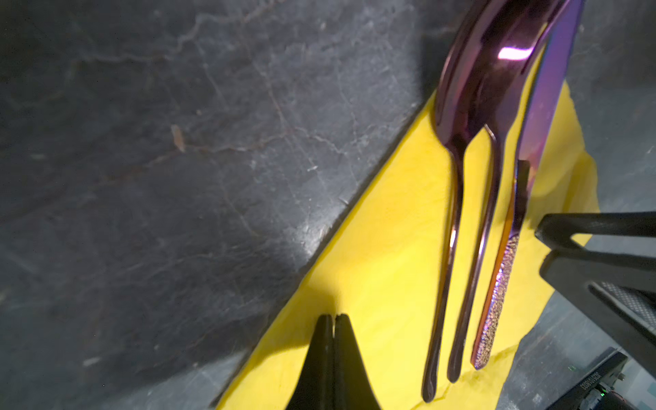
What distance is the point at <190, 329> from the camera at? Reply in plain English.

Relative to the camera, the point at <190, 329> sits at a depth of 0.08 m.

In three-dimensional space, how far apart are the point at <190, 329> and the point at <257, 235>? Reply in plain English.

The 3D distance between the point at <190, 329> and the point at <257, 235> comes to 0.04 m.

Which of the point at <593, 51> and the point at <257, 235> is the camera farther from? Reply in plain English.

Between the point at <593, 51> and the point at <257, 235>, the more distant from the lens is the point at <593, 51>.

